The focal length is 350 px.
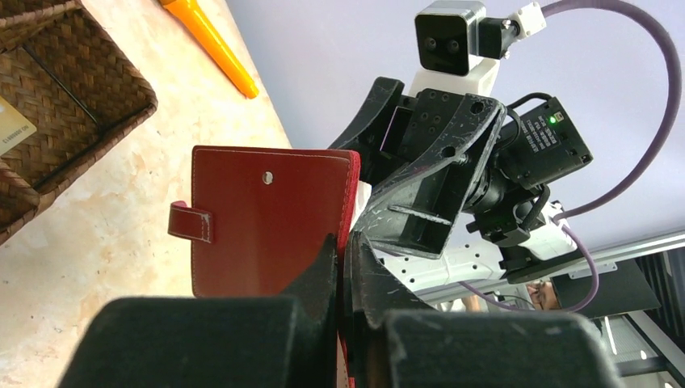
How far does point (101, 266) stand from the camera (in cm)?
30.8

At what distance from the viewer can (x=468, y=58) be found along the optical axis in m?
0.230

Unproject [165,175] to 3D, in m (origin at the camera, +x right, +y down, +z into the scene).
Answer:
(-0.218, -0.022, 0.413)

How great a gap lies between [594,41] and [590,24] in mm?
34

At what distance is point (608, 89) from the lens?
0.695 m

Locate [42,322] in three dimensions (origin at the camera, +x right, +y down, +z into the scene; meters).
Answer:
(-0.226, 0.094, 0.255)

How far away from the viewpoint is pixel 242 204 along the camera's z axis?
0.538 feet

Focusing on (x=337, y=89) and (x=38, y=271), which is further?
(x=337, y=89)

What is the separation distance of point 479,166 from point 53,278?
32.6cm

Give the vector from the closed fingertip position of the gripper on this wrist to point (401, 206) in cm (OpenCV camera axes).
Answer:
(3.0, -1.2, 4.9)

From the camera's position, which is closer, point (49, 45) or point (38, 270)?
point (38, 270)

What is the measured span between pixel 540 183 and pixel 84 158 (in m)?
0.362

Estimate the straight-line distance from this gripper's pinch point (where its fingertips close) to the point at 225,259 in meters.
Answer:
0.066

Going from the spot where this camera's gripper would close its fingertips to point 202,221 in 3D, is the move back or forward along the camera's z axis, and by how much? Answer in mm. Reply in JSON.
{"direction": "forward", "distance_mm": 25}

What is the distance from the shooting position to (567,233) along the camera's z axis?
477mm

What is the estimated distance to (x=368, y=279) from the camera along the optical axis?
98 millimetres

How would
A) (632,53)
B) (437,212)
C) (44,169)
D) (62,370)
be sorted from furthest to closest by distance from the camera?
(632,53), (44,169), (62,370), (437,212)

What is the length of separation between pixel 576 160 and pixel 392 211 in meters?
0.157

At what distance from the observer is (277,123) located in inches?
30.15

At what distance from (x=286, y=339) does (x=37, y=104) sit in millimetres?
386

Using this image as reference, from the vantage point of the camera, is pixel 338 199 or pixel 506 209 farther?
pixel 506 209

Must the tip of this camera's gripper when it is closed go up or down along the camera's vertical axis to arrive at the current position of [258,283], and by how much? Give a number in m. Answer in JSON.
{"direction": "down", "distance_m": 0.022}

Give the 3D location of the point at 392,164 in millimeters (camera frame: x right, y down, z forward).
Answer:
(32, -21, 250)

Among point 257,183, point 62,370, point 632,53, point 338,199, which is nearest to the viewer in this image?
point 338,199

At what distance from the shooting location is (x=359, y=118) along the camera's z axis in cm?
24.3

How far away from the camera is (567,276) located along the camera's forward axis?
94.3 cm

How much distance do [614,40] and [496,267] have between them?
51.3 cm
